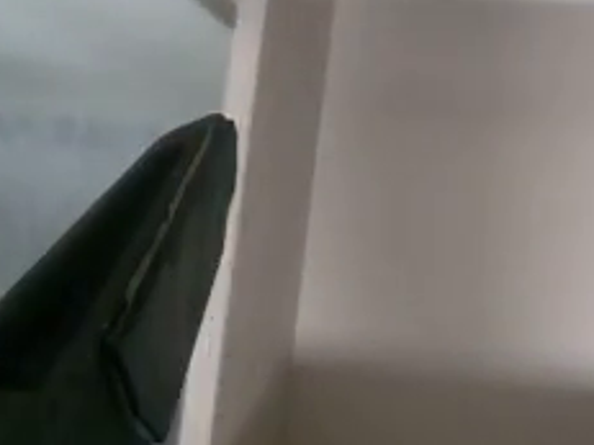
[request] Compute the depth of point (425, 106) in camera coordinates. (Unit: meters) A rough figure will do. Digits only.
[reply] 0.56
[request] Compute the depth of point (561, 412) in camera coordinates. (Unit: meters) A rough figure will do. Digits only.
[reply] 0.52
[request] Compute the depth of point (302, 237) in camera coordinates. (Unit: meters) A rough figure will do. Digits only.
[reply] 0.56
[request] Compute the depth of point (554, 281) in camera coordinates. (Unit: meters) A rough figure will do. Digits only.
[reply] 0.53
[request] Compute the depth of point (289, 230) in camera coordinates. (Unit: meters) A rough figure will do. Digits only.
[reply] 0.54
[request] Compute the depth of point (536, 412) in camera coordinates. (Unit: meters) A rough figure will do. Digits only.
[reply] 0.53
